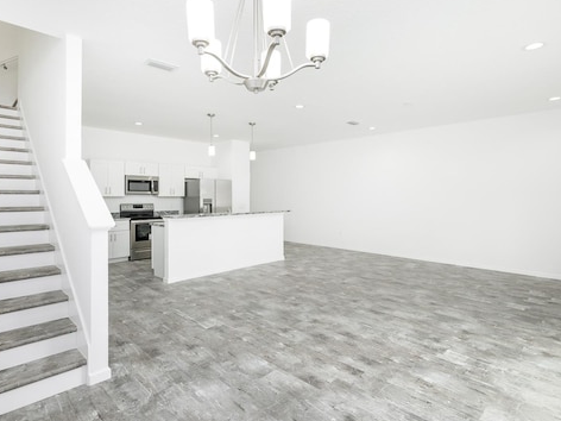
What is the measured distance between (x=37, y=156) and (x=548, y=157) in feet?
24.6

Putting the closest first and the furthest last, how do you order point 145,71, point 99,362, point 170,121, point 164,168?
point 99,362, point 145,71, point 170,121, point 164,168

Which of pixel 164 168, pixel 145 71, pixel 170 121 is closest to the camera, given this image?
pixel 145 71

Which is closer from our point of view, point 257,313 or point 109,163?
point 257,313

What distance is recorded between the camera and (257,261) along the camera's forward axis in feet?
20.7

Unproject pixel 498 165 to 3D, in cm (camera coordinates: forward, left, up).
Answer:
(586, -392, 81)

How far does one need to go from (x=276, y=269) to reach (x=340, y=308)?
2178 mm

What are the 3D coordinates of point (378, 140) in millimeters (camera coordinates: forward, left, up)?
(7489, -2291, 1647)

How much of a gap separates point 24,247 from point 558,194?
24.0 feet

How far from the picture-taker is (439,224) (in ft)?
21.7

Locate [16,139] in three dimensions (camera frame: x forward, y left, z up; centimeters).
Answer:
(391, 342, 92)

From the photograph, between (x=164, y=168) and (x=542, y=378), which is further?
(x=164, y=168)

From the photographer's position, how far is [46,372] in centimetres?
212

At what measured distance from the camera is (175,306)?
12.8ft

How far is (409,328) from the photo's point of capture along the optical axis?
11.1 feet

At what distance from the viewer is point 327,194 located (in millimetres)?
8527

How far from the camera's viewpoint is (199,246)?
530cm

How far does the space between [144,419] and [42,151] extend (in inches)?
117

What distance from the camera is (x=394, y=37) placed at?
2.80 m

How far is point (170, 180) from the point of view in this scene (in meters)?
7.37

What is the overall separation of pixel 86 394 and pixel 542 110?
711cm

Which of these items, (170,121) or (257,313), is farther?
(170,121)

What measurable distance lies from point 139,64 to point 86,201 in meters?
1.84
